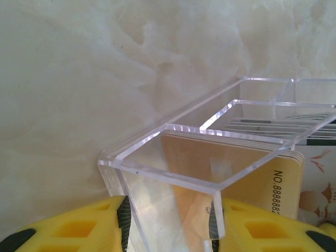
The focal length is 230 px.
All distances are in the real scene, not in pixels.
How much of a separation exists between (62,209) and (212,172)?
0.061 metres

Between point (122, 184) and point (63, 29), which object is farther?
point (122, 184)

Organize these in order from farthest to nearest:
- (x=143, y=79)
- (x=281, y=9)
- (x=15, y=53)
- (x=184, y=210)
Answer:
1. (x=281, y=9)
2. (x=184, y=210)
3. (x=143, y=79)
4. (x=15, y=53)

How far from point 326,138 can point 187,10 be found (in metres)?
0.076

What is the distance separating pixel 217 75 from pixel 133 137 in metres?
0.057

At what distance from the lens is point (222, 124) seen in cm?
13.1

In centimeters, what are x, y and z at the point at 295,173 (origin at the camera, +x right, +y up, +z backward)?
(4.3, -1.6, -7.6)

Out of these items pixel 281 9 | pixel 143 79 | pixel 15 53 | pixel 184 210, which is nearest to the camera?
pixel 15 53

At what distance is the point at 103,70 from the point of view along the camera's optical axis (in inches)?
3.18

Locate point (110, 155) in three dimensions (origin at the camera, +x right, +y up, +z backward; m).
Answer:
(-0.024, -0.012, -0.092)

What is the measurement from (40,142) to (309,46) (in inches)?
8.00

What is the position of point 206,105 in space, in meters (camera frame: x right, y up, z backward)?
(0.021, 0.011, -0.122)

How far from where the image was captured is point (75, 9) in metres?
0.070

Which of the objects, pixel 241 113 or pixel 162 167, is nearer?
pixel 162 167

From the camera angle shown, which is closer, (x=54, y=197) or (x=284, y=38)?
(x=54, y=197)

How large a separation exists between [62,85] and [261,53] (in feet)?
0.397

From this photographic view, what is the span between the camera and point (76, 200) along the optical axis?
0.088 metres

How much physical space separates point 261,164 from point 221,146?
0.016 meters

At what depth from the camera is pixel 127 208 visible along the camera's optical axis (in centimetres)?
8.8

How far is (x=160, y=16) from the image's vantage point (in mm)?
89

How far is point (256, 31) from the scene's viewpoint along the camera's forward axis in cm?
13.2

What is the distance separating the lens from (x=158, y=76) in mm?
96

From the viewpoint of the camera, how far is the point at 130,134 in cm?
9.6
